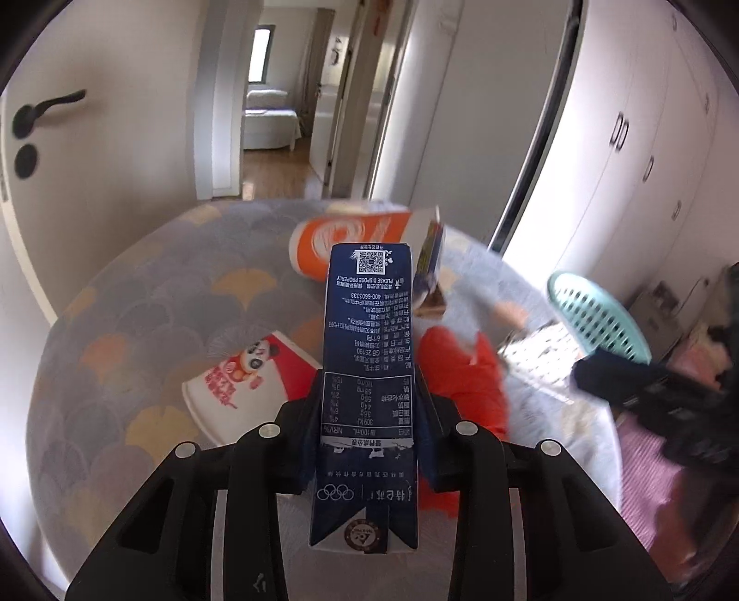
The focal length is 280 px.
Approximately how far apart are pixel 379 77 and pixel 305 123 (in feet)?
9.591

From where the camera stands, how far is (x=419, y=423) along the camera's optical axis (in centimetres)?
9.1

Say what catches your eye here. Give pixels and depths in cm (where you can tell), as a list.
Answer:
- dark blue milk carton (367, 351): 11.3 cm
- red plastic bag (466, 374): 15.5 cm
- red-and-white paper cup (250, 374): 15.1 cm
- orange cup (350, 240)

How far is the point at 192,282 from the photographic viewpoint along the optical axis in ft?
0.761

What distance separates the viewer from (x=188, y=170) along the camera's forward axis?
84.4cm

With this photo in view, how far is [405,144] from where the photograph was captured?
997mm

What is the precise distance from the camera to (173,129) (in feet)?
2.015

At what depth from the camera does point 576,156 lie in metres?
0.542

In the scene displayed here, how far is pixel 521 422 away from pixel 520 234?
65.2cm

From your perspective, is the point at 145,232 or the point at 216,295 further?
the point at 145,232

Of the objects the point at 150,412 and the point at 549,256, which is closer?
the point at 150,412

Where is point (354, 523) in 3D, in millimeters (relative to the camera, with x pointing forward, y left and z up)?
(74, 5, -72)

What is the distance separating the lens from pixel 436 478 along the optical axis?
6.5 centimetres

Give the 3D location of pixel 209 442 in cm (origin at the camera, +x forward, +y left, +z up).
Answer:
(14.4, 10.0, -8.5)

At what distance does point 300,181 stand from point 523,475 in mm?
2797

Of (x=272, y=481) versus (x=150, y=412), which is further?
(x=150, y=412)

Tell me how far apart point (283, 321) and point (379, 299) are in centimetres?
12.6

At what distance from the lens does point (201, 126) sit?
154.3cm
